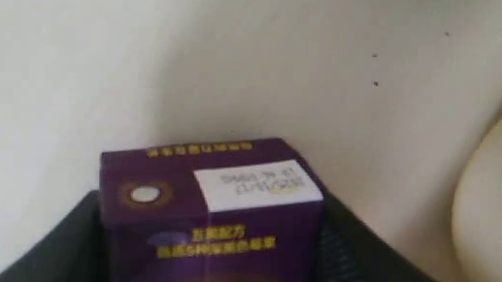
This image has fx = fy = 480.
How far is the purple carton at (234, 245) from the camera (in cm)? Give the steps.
Physical size ≈ 4.4 cm
Opposite edges: (108, 245), (314, 245)
Size in the image = 314 - 108 = 206 px
Depth = focal length · physical size / size in the image = 480 · 4.4 / 206 = 10.3 cm
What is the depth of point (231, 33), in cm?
11.9
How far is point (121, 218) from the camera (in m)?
0.096
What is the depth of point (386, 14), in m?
0.125
